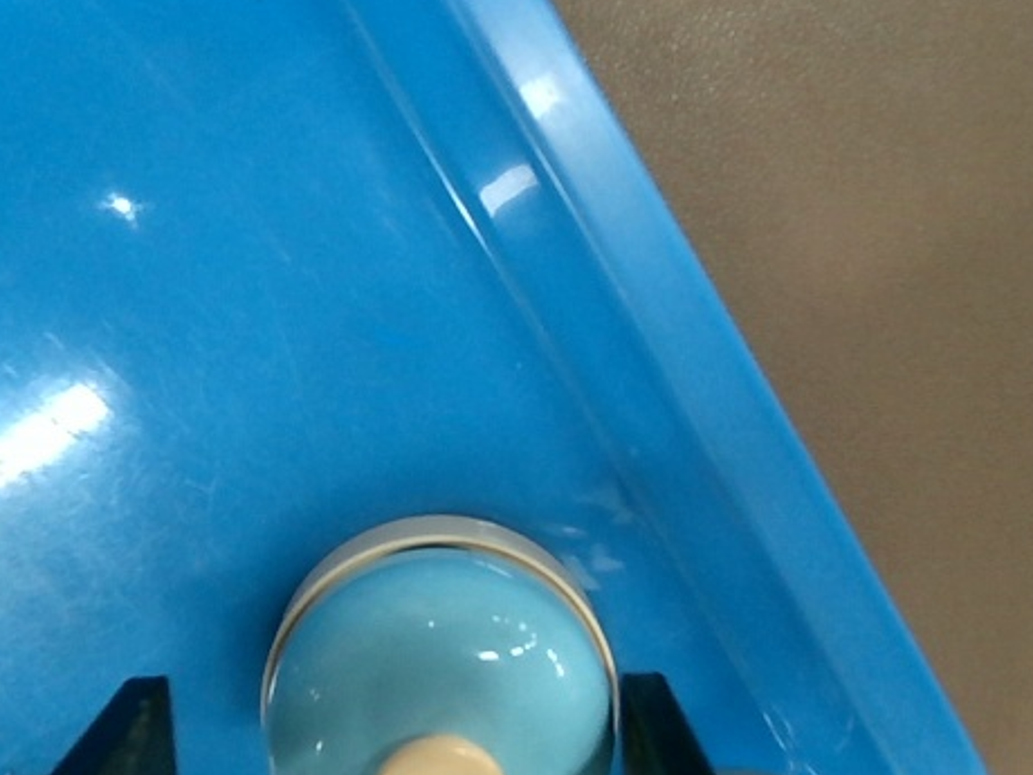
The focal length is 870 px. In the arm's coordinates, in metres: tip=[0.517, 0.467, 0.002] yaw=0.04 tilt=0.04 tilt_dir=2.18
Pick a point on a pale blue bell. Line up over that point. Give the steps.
Pale blue bell: at (436, 742)
Spot straight below the gripper: (394, 699)
Gap right in the picture: about 0.009 m
Gap up in the picture: about 0.011 m, after correcting for the viewing angle (in raw pixels, the point is below the landing spot)
Picture right, in the arm's axes = (cos(yaw), sin(yaw)) = (cos(0.04), sin(0.04)) = (0.999, 0.040)
Picture up, in the arm's axes = (-sin(yaw), cos(yaw)) = (-0.040, 0.999)
Move = gap right * picture right + gap up * picture up = 0.009 * (0.999, 0.040) + 0.011 * (-0.040, 0.999) = (0.009, 0.011) m
Target = tip + move = (0.517, 0.467) + (0.009, 0.011) = (0.526, 0.478) m
Distance to move = sqrt(0.009^2 + 0.011^2) = 0.014 m
Lined up already (within 0.02 m)? 0.014 < 0.02, so yes
